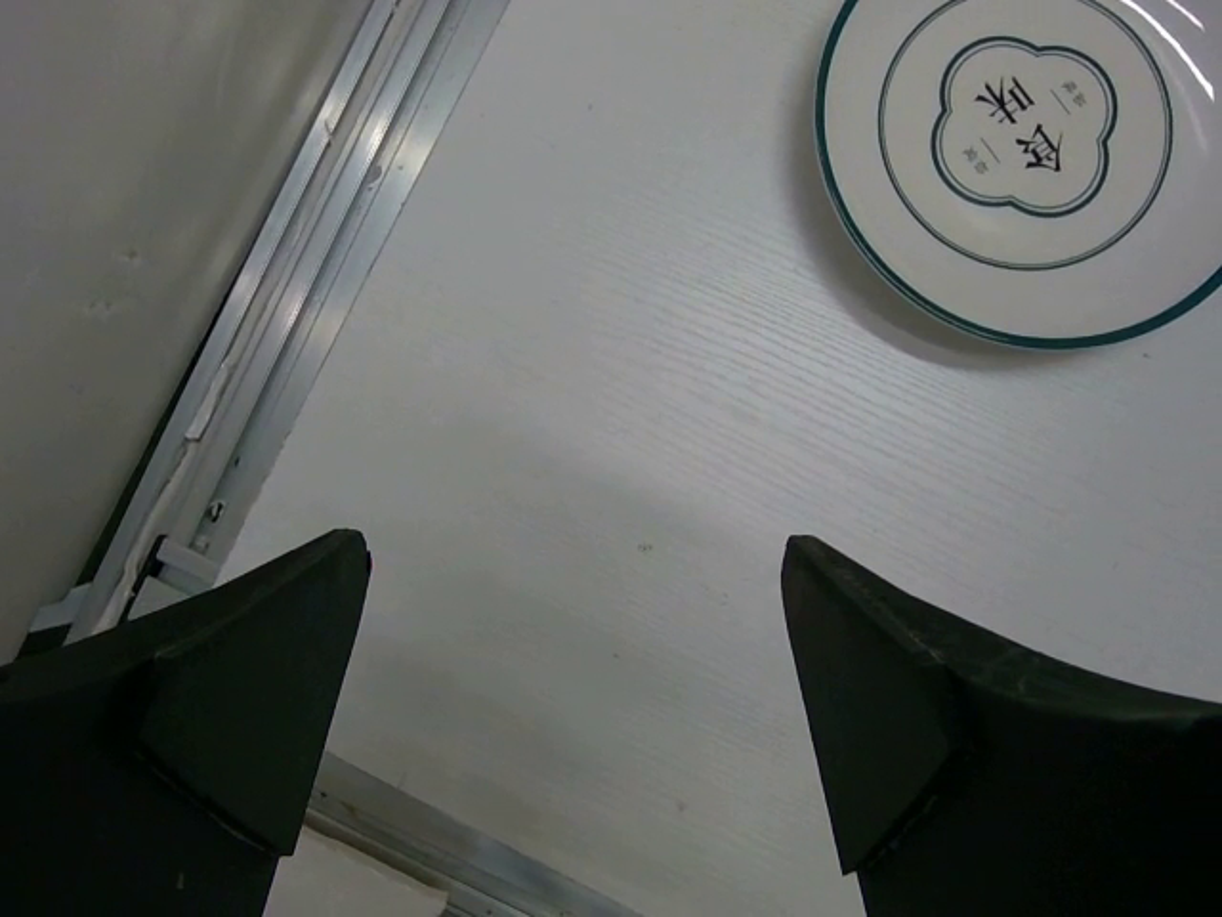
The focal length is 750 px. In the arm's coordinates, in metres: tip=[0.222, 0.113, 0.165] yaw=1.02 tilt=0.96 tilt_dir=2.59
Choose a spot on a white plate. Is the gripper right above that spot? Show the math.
White plate: at (1030, 163)
Where the gripper would land: (587, 538)
Gap right in the image ≈ 0.173 m
Gap up in the image ≈ 0.148 m
Image right, in the arm's axes = (cos(yaw), sin(yaw)) = (cos(1.02), sin(1.02)) = (0.523, 0.852)
Image up, in the arm's axes = (-sin(yaw), cos(yaw)) = (-0.852, 0.523)
Move = gap right · image right + gap up · image up = 0.173 · (0.523, 0.852) + 0.148 · (-0.852, 0.523) = (-0.036, 0.225) m
New position = tip + move = (0.222, 0.113) + (-0.036, 0.225) = (0.186, 0.338) m
Length of the move = √((-0.036)² + 0.225²) = 0.228 m
Lined up (within 0.02 m)? 0.228 ≥ 0.02, so no
